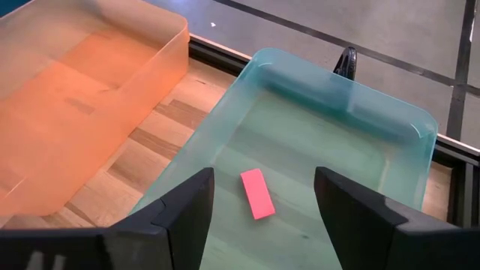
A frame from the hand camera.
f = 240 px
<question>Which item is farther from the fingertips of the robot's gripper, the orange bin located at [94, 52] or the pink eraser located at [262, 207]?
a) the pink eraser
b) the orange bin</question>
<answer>b</answer>
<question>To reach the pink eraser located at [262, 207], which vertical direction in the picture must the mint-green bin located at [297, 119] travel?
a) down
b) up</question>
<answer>a</answer>
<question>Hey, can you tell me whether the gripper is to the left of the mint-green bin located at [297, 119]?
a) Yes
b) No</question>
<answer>a</answer>
